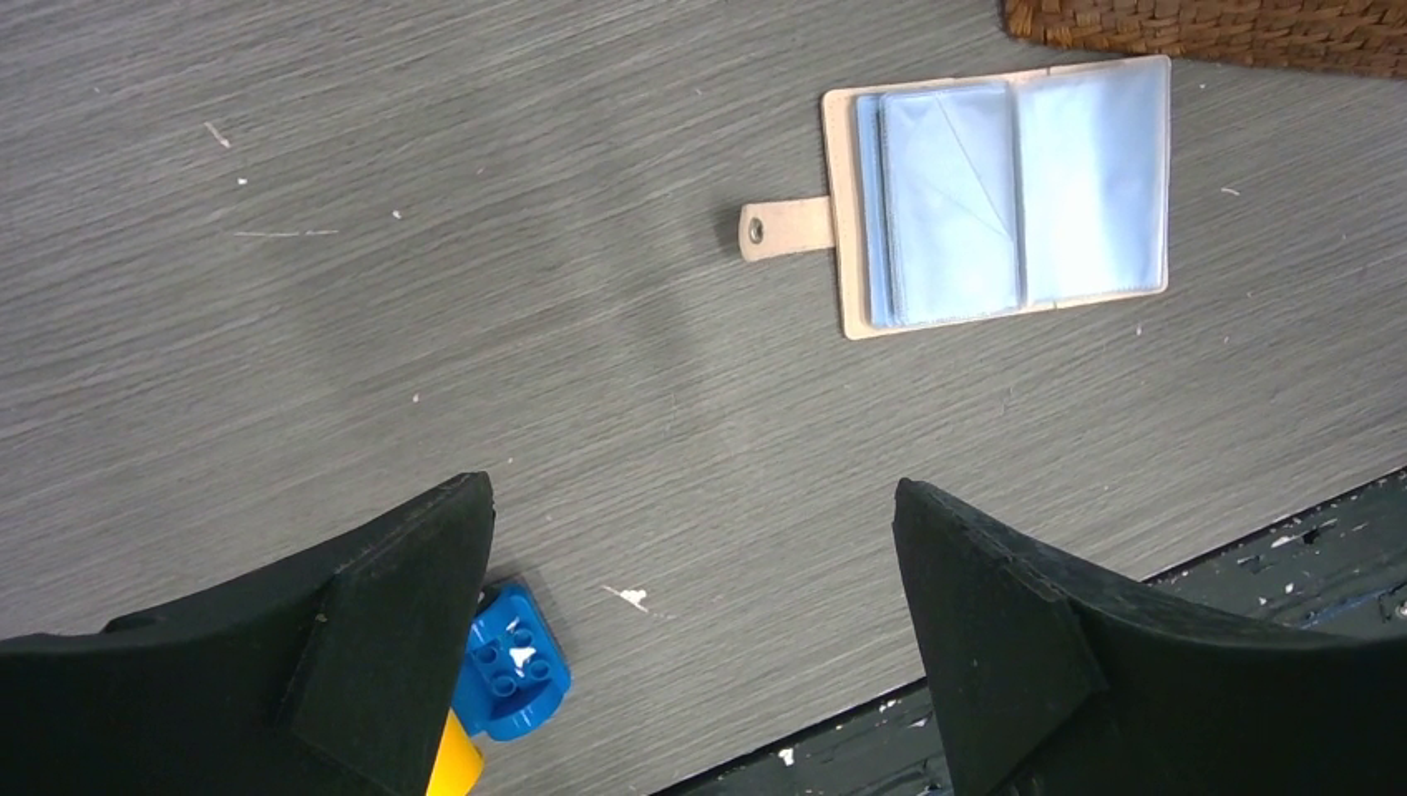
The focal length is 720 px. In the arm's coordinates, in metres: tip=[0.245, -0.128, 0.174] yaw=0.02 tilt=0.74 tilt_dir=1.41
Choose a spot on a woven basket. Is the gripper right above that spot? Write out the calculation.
Woven basket: pixel (1326, 48)
Going straight down, the gripper lands at: (633, 390)
Offset right in the image ≈ 0.297 m
Offset up in the image ≈ 0.145 m
Image right, in the arm's axes = (cos(yaw), sin(yaw)) = (cos(0.02), sin(0.02)) = (1.000, 0.020)
Image up, in the arm's axes = (-sin(yaw), cos(yaw)) = (-0.020, 1.000)
Move = offset right × image right + offset up × image up = 0.297 × (1.000, 0.020) + 0.145 × (-0.020, 1.000) = (0.294, 0.151) m
Goal = tip + move = (0.245, -0.128) + (0.294, 0.151) = (0.539, 0.023) m
Distance to move = √(0.294² + 0.151²) = 0.331 m
Lined up (within 0.02 m)? 0.331 ≥ 0.02, so no
